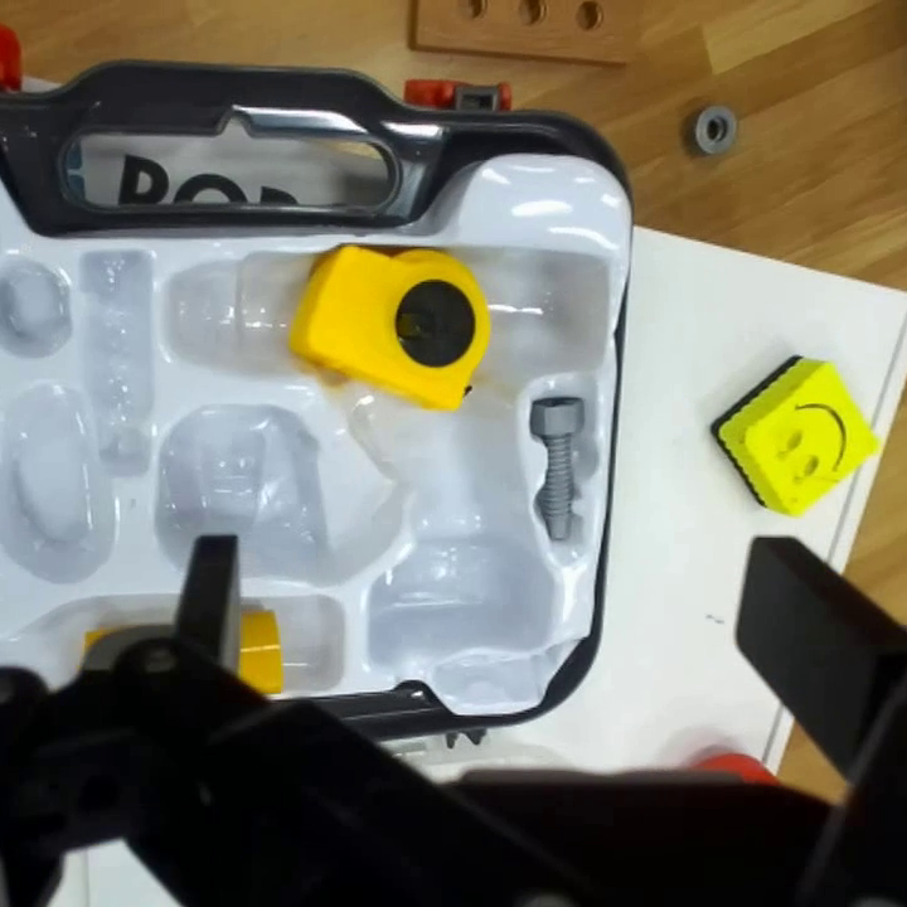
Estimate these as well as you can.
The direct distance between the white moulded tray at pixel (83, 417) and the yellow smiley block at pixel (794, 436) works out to 0.291 m.
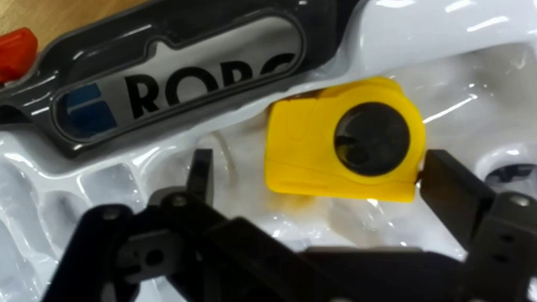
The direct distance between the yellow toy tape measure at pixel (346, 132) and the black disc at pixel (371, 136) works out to 0.011 m.
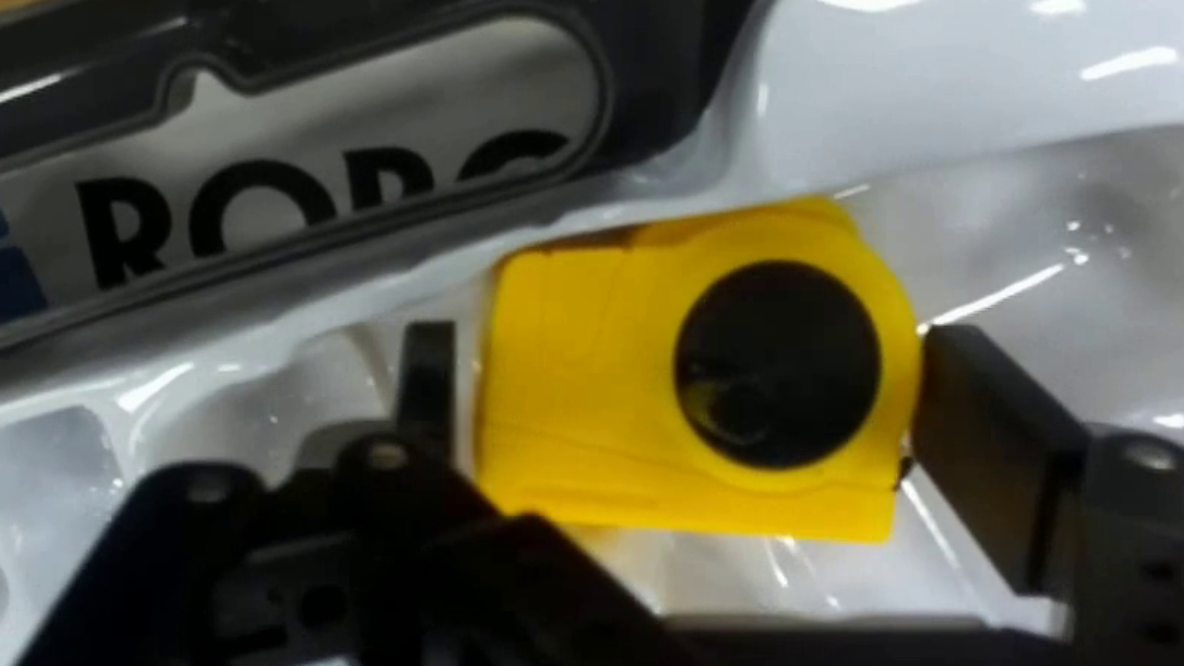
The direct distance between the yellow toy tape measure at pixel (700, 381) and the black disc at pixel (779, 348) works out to 0.012 m.
